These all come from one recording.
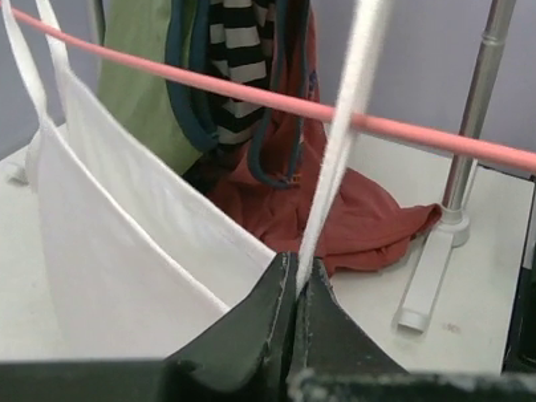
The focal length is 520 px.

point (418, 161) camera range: 78.5 cm.
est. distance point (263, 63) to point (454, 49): 36.4 cm.
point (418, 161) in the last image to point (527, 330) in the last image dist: 33.1 cm.
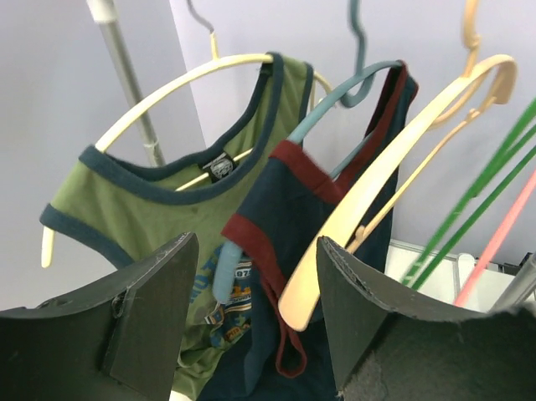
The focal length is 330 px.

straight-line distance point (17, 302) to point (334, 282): 51.5 cm.
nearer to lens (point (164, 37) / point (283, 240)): Point (283, 240).
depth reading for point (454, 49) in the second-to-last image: 75.1 cm.
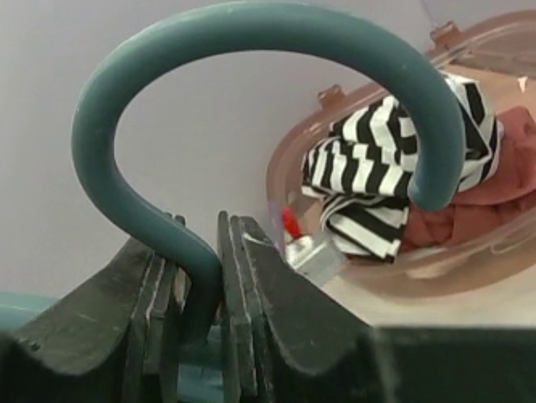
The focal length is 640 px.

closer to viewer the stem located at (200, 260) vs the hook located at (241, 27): The hook.
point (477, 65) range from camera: 90.6 cm.
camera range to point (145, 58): 8.2 cm.
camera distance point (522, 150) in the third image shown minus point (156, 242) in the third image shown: 56.5 cm.
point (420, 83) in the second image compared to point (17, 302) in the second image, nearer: Point (17, 302) in the second image.
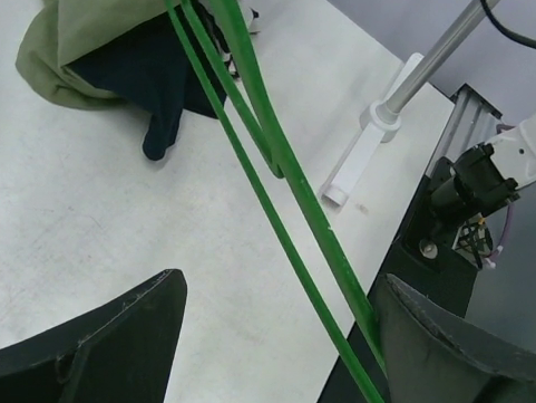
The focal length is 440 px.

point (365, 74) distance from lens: 71.7 cm.
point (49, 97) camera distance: 48.9 cm.
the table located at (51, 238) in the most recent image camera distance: 42.2 cm.
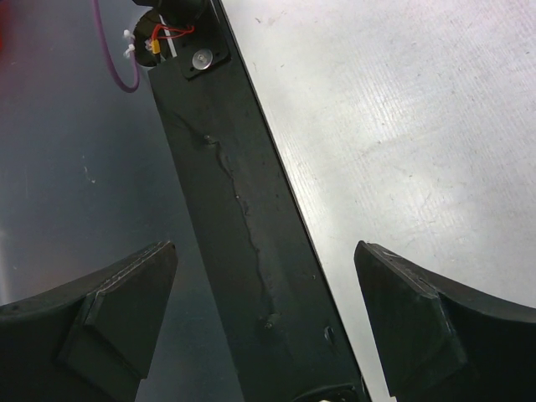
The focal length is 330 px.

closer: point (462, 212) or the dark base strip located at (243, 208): Point (462, 212).
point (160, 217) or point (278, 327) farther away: Point (160, 217).
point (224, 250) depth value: 40.0 cm.
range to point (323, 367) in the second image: 52.3 cm.
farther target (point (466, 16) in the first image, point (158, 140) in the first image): Point (466, 16) in the first image.
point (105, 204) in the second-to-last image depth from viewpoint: 45.7 cm.
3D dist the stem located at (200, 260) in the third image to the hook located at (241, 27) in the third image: 4.4 cm.
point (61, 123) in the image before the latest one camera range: 48.4 cm.
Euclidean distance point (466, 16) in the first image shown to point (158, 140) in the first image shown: 49.0 cm.
